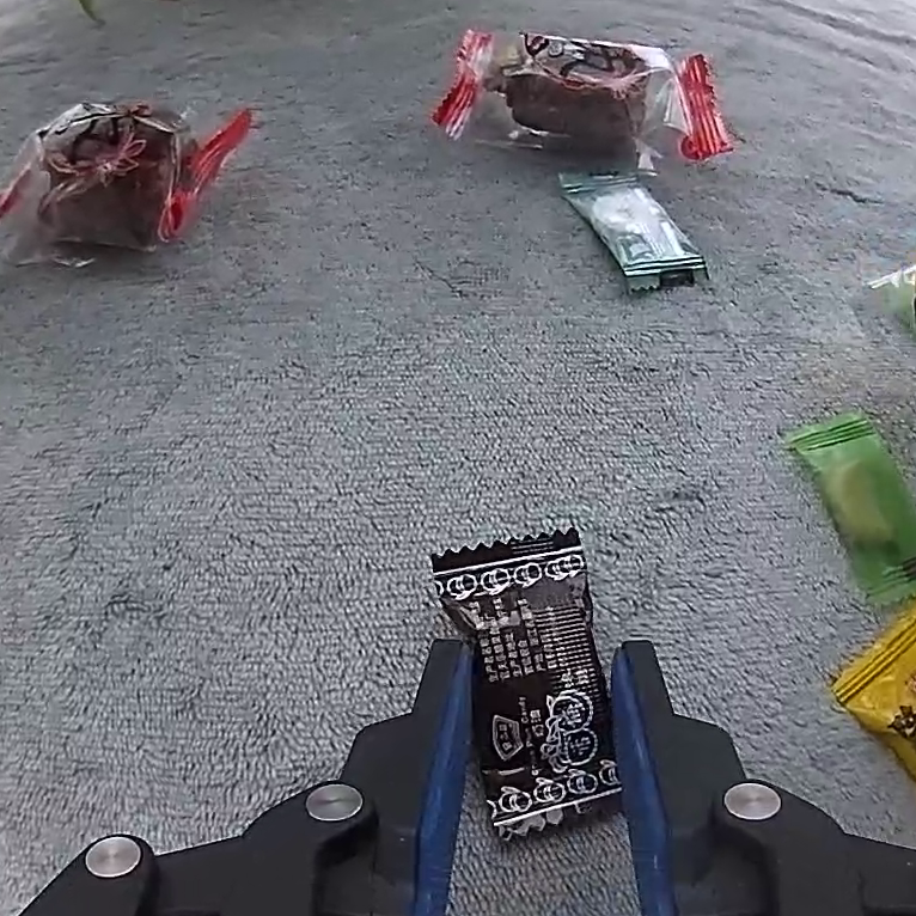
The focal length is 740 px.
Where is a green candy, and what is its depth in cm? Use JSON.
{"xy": [867, 510], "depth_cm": 15.5}
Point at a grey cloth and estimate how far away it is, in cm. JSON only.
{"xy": [80, 515], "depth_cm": 13.0}
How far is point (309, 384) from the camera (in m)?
0.154
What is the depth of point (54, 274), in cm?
16.1
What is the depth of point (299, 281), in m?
0.169
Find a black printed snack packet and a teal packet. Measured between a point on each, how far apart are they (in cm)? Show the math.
Black printed snack packet: pixel (527, 623), depth: about 12.6 cm
Teal packet: pixel (635, 227), depth: about 18.8 cm
Gap across the image: about 9.5 cm
Depth gap = 18.8 - 12.6 = 6.2 cm
Total distance = sqrt(gap across the image^2 + depth gap^2) = sqrt(9.5^2 + 6.2^2) = 11.3 cm
